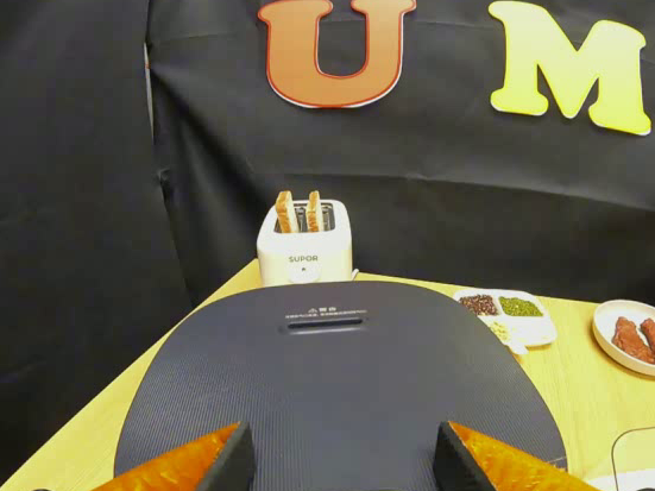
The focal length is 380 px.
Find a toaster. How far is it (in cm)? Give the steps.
Position in the image: (304, 258)
Endpoints: (257, 245), (351, 239)
Size in pixels = sqrt((351 - 257)^2 + (245 - 239)^2) = 94 px
Physical size: about 11.8 cm
Distance from the camera = focal length * physical size / size in pixels = 380 * 11.8 / 94 = 47.7 cm
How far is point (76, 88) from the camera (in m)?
0.490
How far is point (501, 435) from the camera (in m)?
0.144
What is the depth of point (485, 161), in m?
0.621
